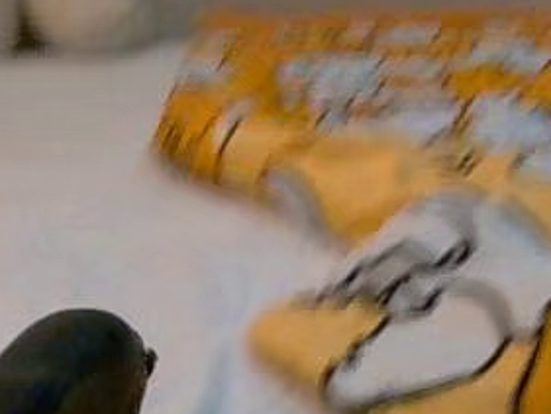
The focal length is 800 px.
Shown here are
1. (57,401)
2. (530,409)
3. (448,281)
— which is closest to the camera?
(57,401)

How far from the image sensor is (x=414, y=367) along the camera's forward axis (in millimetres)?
426

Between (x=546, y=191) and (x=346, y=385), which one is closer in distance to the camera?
(x=346, y=385)

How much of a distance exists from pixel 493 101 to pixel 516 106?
1.70 inches

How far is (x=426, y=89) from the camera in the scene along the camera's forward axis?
105.5 cm

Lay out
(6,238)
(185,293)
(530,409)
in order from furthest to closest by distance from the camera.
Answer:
(6,238)
(185,293)
(530,409)

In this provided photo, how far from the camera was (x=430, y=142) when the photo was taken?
837 millimetres

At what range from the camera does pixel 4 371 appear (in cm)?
8.1

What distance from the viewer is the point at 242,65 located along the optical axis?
1.235 m

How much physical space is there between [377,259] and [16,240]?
329 mm

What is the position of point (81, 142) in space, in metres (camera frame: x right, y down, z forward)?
(-0.220, -0.071, 0.949)

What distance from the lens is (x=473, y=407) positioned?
0.388 metres

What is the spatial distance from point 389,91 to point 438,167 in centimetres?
38.0

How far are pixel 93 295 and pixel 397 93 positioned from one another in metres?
0.577

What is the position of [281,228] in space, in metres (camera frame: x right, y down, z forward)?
(0.005, 0.019, 0.667)

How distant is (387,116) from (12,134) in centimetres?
44.3

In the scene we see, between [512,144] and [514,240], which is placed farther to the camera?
[512,144]

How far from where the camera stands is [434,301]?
18.56 inches

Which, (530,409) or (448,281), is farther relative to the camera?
(448,281)

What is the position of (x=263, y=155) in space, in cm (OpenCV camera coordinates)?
(-1.0, -4.3, 71.4)

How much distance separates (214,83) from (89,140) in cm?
25.0

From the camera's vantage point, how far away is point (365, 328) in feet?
1.563

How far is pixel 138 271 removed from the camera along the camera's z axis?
0.619 m
